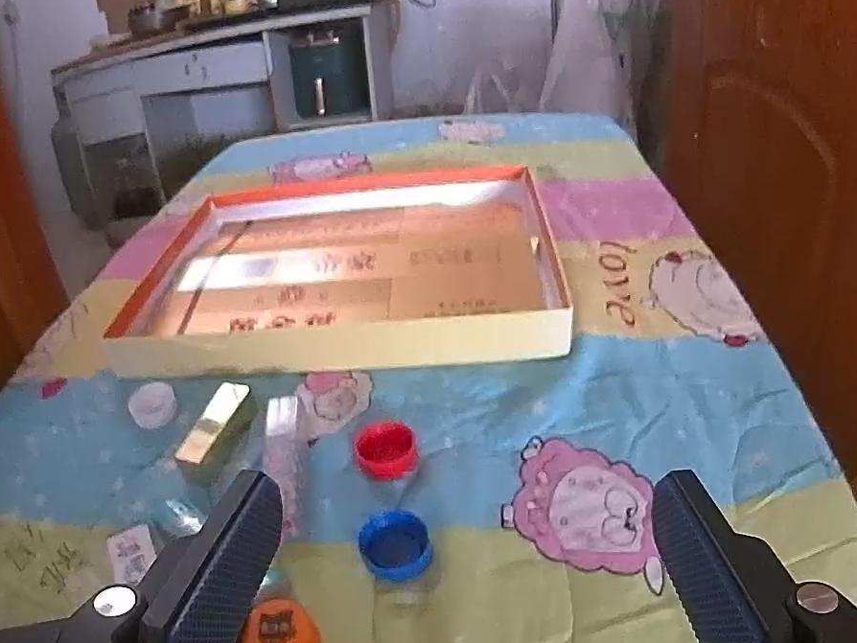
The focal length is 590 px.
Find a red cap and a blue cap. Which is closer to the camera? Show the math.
Red cap: pixel (387, 447), depth ~ 28.9 cm
Blue cap: pixel (395, 543), depth ~ 24.2 cm
Comparison: 24.2 < 28.9
Closer: blue cap
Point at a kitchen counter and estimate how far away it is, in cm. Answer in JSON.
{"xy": [221, 49], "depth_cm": 160.1}
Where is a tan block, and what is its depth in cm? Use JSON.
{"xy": [211, 425], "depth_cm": 28.8}
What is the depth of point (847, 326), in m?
0.604
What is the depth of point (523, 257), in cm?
42.9
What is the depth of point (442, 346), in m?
0.336
